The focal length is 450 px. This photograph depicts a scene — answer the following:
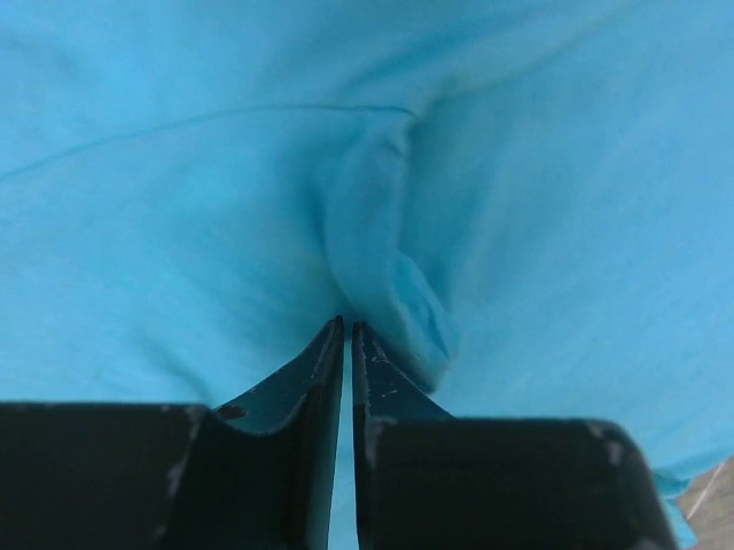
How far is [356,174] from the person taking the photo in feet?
0.425

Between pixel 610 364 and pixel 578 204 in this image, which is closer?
pixel 578 204

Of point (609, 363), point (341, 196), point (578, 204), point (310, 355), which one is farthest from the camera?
point (609, 363)

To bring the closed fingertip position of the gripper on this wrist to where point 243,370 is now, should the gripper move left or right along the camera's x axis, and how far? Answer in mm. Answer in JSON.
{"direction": "left", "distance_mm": 36}

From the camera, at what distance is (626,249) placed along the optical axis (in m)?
0.167

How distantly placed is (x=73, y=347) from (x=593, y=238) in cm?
17.9

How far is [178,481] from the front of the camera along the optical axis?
0.031 m

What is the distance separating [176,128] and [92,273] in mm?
50

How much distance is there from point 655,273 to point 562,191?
60mm

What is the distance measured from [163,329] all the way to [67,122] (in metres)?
0.065

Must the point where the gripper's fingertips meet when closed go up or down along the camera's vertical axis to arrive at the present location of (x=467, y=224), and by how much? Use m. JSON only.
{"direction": "up", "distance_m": 0.036}

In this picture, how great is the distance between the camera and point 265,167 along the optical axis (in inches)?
4.99

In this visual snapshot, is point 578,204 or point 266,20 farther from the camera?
point 578,204

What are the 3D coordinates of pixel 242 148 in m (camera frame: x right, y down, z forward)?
(-0.034, -0.036, 0.123)

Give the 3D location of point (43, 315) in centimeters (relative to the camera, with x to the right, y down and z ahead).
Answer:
(-9.7, 1.1, 13.3)

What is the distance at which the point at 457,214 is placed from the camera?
5.76 inches

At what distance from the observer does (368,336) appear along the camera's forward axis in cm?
12.9

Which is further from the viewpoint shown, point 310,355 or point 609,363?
point 609,363

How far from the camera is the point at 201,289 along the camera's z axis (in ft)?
0.457

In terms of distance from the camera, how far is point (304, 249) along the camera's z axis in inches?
5.50

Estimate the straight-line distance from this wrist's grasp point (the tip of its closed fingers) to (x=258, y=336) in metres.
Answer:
0.030

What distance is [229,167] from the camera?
4.92 inches

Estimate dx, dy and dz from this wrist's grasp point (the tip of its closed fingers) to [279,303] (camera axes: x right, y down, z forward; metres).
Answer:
(-0.022, -0.010, -0.003)

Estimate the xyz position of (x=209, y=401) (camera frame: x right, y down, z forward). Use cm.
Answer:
(-5.5, 4.4, 15.7)

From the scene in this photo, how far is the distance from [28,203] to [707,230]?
22.8 centimetres

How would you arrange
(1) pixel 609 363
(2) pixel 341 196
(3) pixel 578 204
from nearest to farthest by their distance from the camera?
(2) pixel 341 196 < (3) pixel 578 204 < (1) pixel 609 363

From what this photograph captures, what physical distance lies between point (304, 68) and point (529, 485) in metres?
0.115
